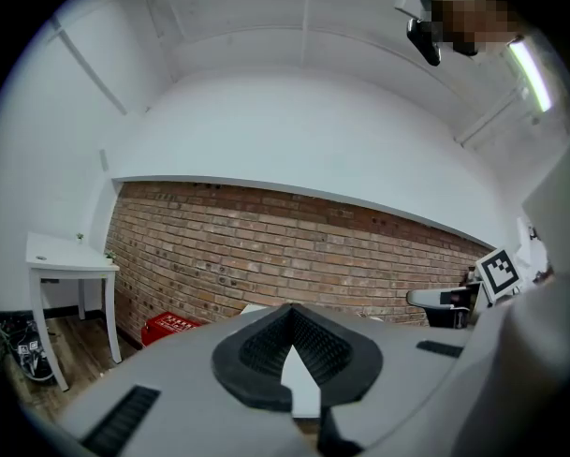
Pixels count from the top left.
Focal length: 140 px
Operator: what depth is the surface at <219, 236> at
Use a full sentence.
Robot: Relative to the camera, the surface at <219, 236> sits at a depth of 82.4 centimetres.
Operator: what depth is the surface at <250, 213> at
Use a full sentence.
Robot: Relative to the camera, the surface at <250, 213> sits at a depth of 85.5 centimetres.
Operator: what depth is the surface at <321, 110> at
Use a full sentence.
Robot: Relative to the camera, the surface at <321, 110> sits at a depth of 87.3 centimetres.
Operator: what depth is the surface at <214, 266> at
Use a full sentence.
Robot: Relative to the camera, the surface at <214, 266> sits at a depth of 78.2 centimetres.
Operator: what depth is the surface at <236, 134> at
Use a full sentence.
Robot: Relative to the camera, the surface at <236, 134> sits at a depth of 82.7 centimetres.
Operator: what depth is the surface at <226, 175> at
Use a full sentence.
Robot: Relative to the camera, the surface at <226, 175> sits at a depth of 75.7 centimetres.
